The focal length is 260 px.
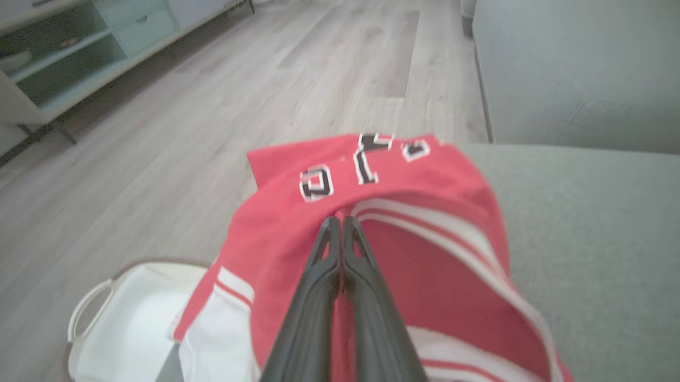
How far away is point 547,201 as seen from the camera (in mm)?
215

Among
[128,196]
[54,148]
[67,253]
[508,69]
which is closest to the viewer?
[508,69]

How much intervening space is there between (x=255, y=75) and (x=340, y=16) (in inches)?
38.85

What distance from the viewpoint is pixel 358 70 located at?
1.284 metres

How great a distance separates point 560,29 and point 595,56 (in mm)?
136

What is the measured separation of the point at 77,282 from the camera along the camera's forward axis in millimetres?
700

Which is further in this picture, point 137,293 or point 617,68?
point 137,293

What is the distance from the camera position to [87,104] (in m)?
1.512

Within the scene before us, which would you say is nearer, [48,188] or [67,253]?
[67,253]

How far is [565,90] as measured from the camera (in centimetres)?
41.2

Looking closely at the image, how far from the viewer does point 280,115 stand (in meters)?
1.110

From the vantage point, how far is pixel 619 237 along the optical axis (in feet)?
0.599

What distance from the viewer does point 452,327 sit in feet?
0.424

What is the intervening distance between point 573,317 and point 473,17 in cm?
149.5

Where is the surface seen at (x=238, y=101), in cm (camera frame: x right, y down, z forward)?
(-49.3, -49.4, 125.9)

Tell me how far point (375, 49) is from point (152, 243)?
4.600 feet

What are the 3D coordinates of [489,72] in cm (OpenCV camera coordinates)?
(46.1, -40.0, 78.5)
